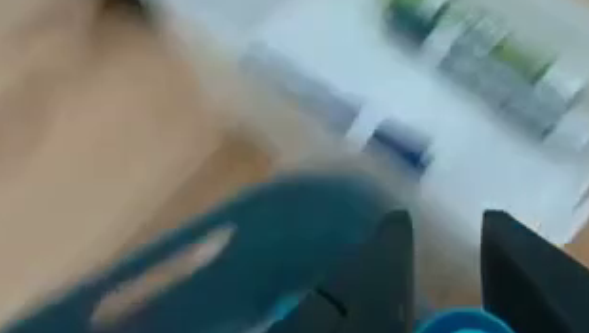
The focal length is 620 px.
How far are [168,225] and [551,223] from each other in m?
0.172

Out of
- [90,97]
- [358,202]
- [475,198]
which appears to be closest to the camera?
[358,202]

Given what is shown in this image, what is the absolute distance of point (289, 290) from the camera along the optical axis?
235mm

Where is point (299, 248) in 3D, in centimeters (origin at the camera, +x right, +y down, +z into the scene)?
(0.3, 2.9, 22.6)

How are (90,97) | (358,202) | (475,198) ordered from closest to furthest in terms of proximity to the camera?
1. (358,202)
2. (475,198)
3. (90,97)

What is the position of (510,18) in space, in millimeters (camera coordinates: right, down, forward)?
(109, -75, 296)

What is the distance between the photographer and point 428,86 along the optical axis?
0.305 meters

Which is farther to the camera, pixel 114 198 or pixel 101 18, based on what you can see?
pixel 101 18

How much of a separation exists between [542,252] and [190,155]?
23.0 centimetres

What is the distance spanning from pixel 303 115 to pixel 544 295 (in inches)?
6.20

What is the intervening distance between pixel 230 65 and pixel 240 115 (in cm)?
5.4

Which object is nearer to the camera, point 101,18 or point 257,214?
point 257,214

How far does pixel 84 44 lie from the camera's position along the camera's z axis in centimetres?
32.9

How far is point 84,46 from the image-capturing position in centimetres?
32.9

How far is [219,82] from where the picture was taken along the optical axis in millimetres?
271

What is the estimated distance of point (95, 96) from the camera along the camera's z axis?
31.5 centimetres

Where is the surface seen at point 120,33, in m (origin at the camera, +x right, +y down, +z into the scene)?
(-0.088, -0.069, 0.332)

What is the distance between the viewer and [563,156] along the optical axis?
283mm

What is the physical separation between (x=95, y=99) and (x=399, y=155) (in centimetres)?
14.9

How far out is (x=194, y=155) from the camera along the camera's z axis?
298mm

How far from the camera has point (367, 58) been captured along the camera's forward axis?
315mm

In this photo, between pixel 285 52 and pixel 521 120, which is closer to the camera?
pixel 521 120

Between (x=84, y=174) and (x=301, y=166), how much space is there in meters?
0.099
